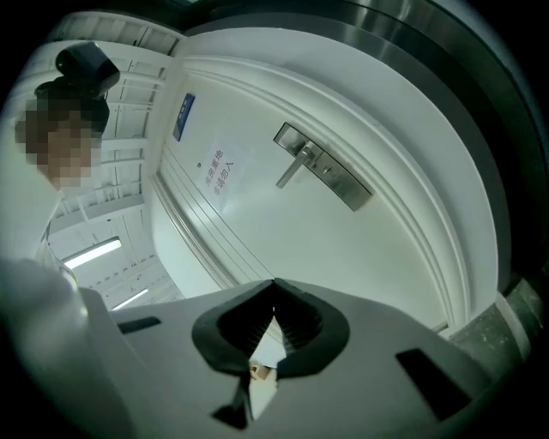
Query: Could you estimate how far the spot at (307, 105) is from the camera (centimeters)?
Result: 28.2 cm.
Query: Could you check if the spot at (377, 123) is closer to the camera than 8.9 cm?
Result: No.
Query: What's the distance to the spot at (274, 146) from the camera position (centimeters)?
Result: 35.4 cm.
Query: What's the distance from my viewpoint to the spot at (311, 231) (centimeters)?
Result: 37.7 cm.
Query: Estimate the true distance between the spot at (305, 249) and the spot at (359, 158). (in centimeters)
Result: 30.1 cm.
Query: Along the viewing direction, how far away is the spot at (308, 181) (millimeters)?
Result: 345 mm.
